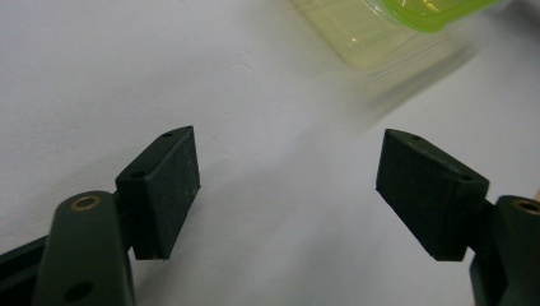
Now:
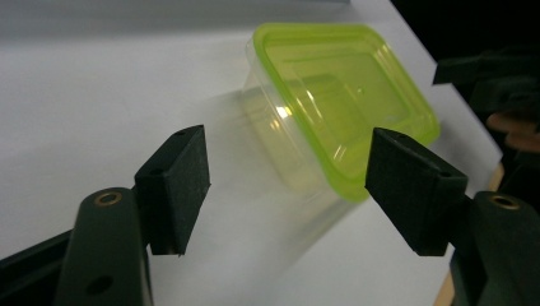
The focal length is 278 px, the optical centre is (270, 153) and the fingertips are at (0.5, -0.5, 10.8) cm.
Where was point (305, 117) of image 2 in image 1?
out of view
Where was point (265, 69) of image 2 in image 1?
out of view
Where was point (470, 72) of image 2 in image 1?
out of view
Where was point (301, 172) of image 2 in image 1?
[370, 49]
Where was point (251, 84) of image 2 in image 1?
out of view
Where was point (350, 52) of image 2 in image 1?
out of view
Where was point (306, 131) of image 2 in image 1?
out of view
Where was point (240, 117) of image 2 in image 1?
[291, 8]
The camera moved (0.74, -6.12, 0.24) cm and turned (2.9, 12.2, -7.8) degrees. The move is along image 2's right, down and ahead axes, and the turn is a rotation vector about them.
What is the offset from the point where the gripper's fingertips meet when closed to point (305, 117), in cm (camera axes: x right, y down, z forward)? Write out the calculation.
In image 1: out of view, so can't triangulate
Depth by eye ≈ 14.7 cm
Right of the camera = (x - centre x) * depth / focal length = (305 - 270) * 14.7 / 278 = 1.9 cm
Down from the camera = (y - centre y) * depth / focal length = (117 - 153) * 14.7 / 278 = -1.9 cm
From the fingertips = (right, down, depth) - fingertips = (1.9, -1.9, 14.7) - (0.5, -0.5, 10.8) = (1.4, -1.4, 3.9) cm
Is that point where the fingertips would close? no
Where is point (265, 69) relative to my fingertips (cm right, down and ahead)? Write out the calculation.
In image 1: out of view, so can't triangulate
Depth by eye ≈ 15.3 cm
Right of the camera = (x - centre x) * depth / focal length = (265 - 270) * 15.3 / 278 = -0.3 cm
Down from the camera = (y - centre y) * depth / focal length = (69 - 153) * 15.3 / 278 = -4.6 cm
From the fingertips = (right, down, depth) - fingertips = (-0.3, -4.6, 15.3) - (0.5, -0.5, 10.8) = (-0.8, -4.1, 4.5) cm
Is that point where the fingertips would close? no
